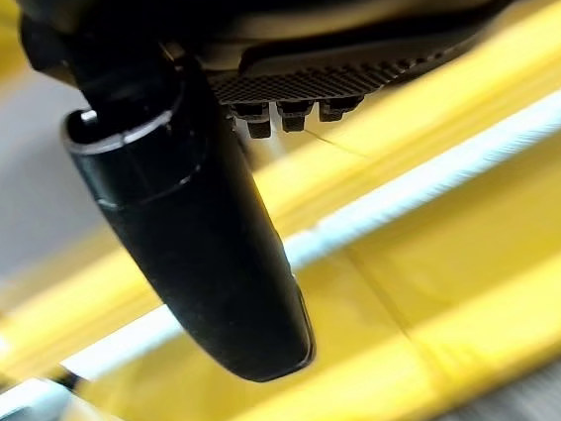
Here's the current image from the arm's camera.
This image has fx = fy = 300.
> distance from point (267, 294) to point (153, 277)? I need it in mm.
27 mm.
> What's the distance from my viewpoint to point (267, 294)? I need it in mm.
73 mm.
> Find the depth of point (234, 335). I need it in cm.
7.4 cm.
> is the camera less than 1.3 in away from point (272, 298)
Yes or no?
No.
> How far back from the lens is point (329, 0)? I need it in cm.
4.8 cm.
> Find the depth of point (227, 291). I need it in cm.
6.7 cm.
